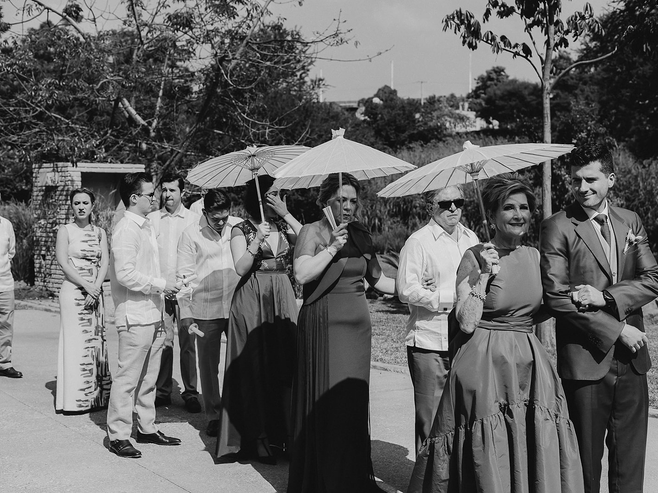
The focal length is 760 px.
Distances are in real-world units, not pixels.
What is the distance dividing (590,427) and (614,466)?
0.31 metres

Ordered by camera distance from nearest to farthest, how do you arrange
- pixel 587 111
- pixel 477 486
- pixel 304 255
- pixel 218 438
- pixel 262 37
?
1. pixel 477 486
2. pixel 304 255
3. pixel 218 438
4. pixel 262 37
5. pixel 587 111

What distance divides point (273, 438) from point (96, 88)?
12056 millimetres

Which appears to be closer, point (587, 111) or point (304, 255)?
point (304, 255)

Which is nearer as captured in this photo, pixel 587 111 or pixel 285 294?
pixel 285 294

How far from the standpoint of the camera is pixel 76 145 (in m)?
15.9

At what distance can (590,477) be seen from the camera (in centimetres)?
406

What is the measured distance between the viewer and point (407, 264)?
5.15m

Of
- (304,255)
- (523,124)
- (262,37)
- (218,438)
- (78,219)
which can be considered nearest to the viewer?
(304,255)

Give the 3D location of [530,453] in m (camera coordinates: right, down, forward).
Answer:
(1.00, 1.03, 3.81)

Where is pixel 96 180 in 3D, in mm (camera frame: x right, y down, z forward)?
(-4996, -1410, 16280)

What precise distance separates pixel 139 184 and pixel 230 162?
75 centimetres

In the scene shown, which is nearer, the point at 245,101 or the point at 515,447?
the point at 515,447

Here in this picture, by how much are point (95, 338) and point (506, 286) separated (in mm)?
4517

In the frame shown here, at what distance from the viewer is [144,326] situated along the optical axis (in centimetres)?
571

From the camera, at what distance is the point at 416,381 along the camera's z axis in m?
5.06

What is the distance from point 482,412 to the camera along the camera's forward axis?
12.5 ft

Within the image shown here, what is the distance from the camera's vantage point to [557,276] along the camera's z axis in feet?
13.3

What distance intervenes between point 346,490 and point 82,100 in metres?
13.9

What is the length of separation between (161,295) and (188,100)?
1166 cm

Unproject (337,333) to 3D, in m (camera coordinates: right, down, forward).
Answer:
(0.05, 0.55, 4.83)

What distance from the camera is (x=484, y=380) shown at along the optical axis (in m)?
3.85

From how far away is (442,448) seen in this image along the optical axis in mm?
3922
